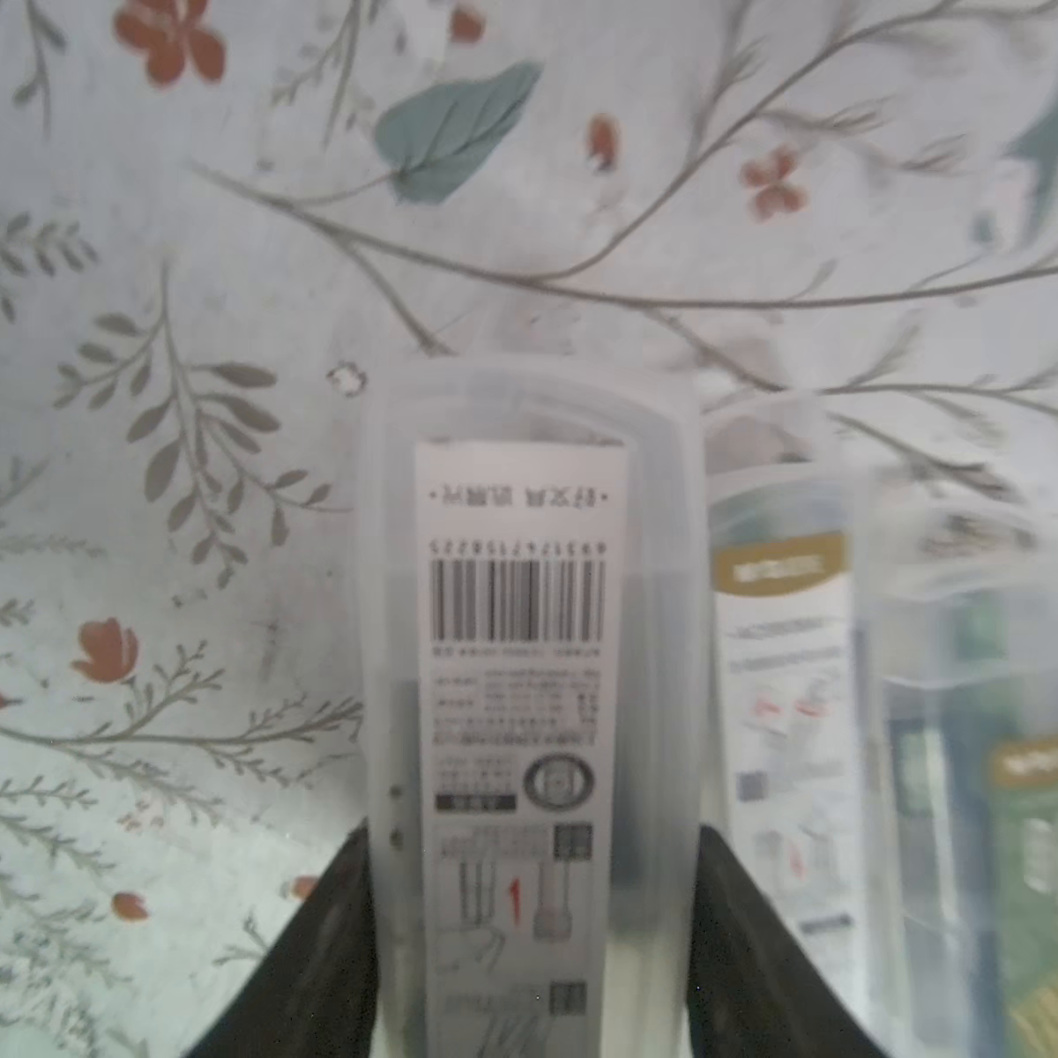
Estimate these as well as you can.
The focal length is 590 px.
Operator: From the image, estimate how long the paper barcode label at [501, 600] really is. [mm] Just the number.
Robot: 22
